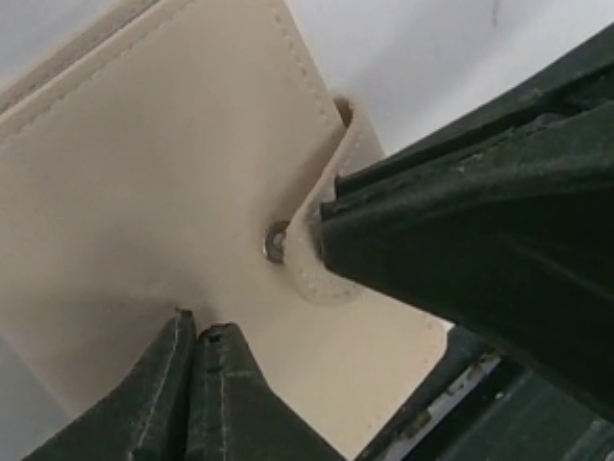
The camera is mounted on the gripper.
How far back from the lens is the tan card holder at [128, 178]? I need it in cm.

14.1 centimetres

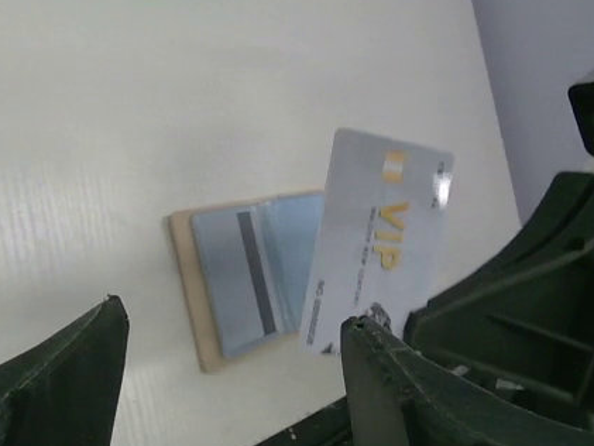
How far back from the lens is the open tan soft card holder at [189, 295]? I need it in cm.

33.7 centimetres

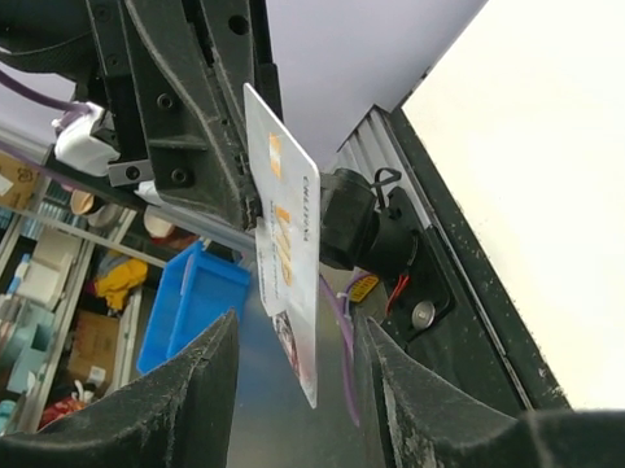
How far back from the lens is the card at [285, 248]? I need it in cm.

15.3 centimetres

